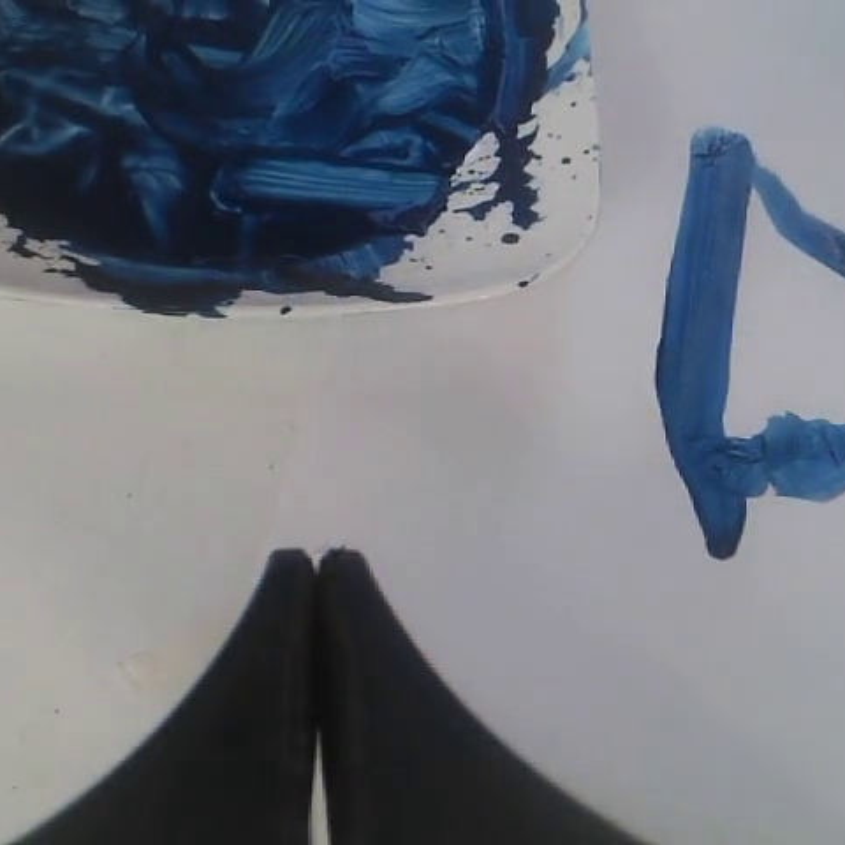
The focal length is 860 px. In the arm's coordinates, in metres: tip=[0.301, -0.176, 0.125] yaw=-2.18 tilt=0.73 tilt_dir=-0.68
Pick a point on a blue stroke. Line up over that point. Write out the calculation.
Blue stroke: pixel (803, 458)
Where the gripper would land: (283, 664)
Offset right in the image ≈ 0.153 m
Offset up in the image ≈ 0.059 m
Image right, in the arm's axes = (cos(yaw), sin(yaw)) = (cos(-2.18), sin(-2.18)) = (-0.572, -0.820)
Image up, in the arm's axes = (-sin(yaw), cos(yaw)) = (0.820, -0.572)
Move = offset right × image right + offset up × image up = 0.153 × (-0.572, -0.820) + 0.059 × (0.820, -0.572) = (-0.039, -0.159) m
Target = tip + move = (0.301, -0.176) + (-0.039, -0.159) = (0.262, -0.335) m
Distance to move = √((-0.039)² + (-0.159)²) = 0.164 m
Lined up before moving (within 0.02 m)? 0.164 ≥ 0.02, so no
